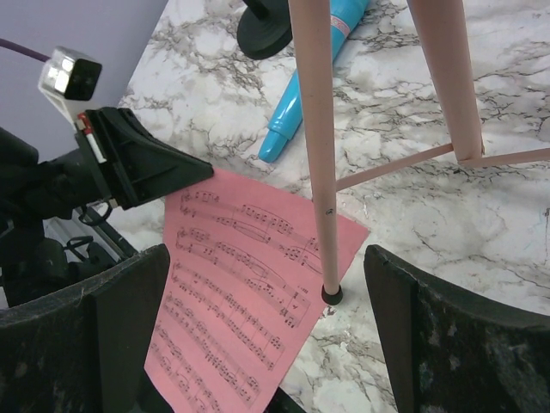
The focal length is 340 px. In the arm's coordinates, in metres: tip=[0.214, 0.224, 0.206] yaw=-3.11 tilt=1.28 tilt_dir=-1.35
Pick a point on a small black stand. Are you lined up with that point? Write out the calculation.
Small black stand: pixel (262, 31)
Where the gripper would land if lowered vertically: (390, 292)
Offset right in the picture: about -0.119 m
Offset up in the picture: about 0.354 m
Picture right, in the arm's axes = (cos(yaw), sin(yaw)) = (cos(-3.11), sin(-3.11)) = (-1.000, -0.032)
Picture up, in the arm's axes = (-sin(yaw), cos(yaw)) = (0.032, -1.000)
Move = offset right * picture right + offset up * picture up = -0.119 * (-1.000, -0.032) + 0.354 * (0.032, -1.000) = (0.130, -0.350) m
Target = tip + move = (0.214, 0.224) + (0.130, -0.350) = (0.344, -0.126) m
Length of the move = sqrt(0.130^2 + (-0.350)^2) = 0.373 m
Lined up (within 0.02 m)? 0.373 >= 0.02, so no
